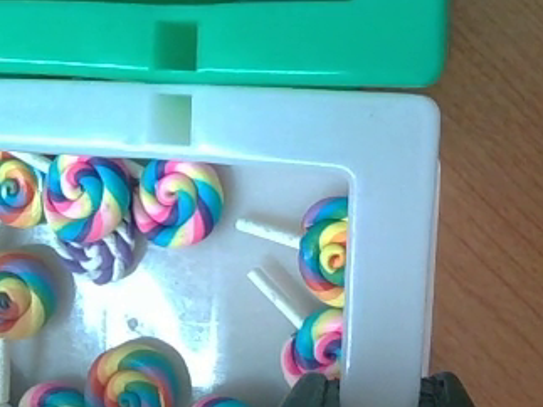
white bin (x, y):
(392, 212)
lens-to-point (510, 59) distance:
15cm
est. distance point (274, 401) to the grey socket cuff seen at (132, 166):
not in the image
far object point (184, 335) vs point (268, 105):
point (184, 335)
